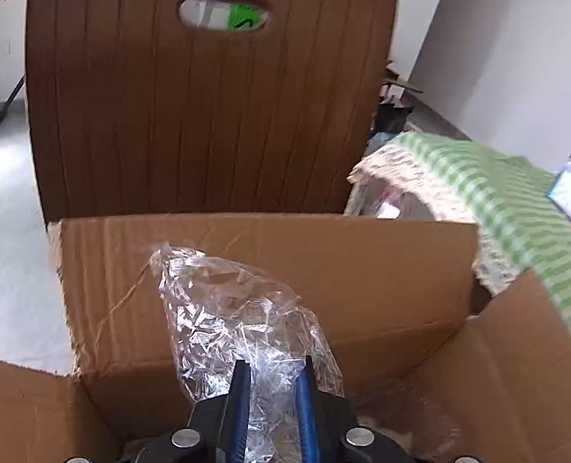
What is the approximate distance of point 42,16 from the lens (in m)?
0.218

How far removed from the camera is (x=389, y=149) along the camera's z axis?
1.193ft

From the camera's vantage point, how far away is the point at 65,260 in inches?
6.18

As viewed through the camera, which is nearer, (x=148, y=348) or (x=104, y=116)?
(x=148, y=348)

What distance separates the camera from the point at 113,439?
0.228 metres

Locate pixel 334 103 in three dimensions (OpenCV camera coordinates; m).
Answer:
(0.056, -0.149, 0.392)

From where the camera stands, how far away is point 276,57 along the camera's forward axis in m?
0.347

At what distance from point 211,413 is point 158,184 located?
318 millimetres

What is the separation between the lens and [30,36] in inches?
8.63

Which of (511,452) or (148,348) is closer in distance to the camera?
(148,348)

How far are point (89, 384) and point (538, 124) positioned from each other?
343.3cm

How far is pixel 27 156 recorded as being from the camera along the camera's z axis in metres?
1.420

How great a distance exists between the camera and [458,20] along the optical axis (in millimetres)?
3054

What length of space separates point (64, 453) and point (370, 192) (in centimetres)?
39.8

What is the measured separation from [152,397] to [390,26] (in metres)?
0.443

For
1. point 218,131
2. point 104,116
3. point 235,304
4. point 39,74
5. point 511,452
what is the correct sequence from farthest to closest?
point 218,131, point 104,116, point 39,74, point 511,452, point 235,304

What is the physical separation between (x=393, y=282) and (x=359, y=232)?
4.6cm

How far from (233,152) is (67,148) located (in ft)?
0.578

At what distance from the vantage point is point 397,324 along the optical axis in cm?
24.2

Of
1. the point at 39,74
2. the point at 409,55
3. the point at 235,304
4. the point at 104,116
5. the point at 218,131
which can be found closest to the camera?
the point at 235,304

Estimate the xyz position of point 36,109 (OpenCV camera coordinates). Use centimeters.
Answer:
(-22.2, -12.1, 25.5)

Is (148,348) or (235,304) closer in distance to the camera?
(235,304)

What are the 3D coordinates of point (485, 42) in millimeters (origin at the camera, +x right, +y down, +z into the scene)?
(1994, -1967, 2812)
